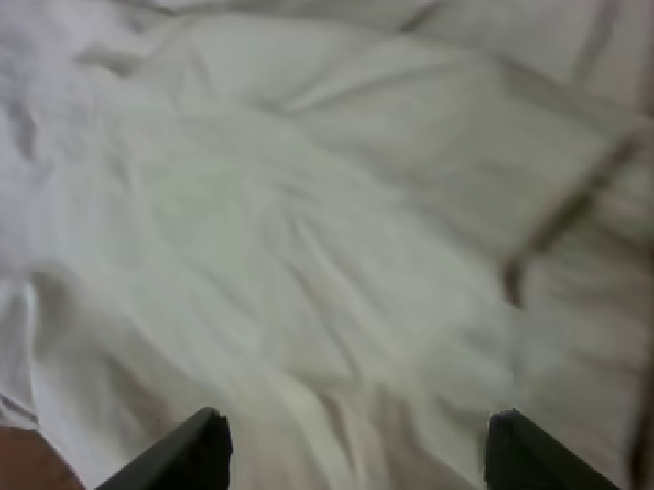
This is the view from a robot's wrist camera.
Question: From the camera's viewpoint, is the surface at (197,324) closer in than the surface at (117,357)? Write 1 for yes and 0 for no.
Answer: 1

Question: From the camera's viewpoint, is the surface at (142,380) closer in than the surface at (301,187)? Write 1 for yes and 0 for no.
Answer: 0

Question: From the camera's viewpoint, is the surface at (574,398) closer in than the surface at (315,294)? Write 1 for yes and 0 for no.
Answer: 1

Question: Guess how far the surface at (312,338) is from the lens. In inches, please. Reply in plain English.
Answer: The photo places the surface at (312,338) at a depth of 8.7in.

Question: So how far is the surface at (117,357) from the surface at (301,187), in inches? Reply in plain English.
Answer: The distance from the surface at (117,357) to the surface at (301,187) is 7.0in.

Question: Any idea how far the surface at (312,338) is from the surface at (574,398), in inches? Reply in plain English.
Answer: The direct distance between the surface at (312,338) and the surface at (574,398) works out to 4.3in.

